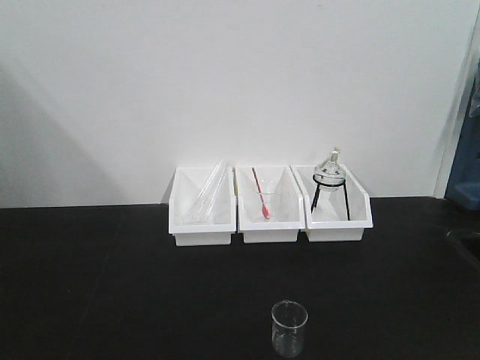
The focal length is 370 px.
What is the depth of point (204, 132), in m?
0.992
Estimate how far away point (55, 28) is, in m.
0.870
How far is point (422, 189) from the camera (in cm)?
110.7
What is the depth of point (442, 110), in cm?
100.9
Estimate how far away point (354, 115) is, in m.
0.996
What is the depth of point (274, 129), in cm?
99.9
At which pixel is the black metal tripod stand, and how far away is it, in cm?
(315, 199), 105.6 cm
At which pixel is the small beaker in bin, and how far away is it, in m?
(266, 202), 1.012 m
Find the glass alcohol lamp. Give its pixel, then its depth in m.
(330, 169), 0.916 m
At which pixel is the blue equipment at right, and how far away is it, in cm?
(463, 191), 105.0 cm
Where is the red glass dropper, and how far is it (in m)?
(265, 209), 0.988 m
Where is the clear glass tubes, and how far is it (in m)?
(205, 190), 1.027 m
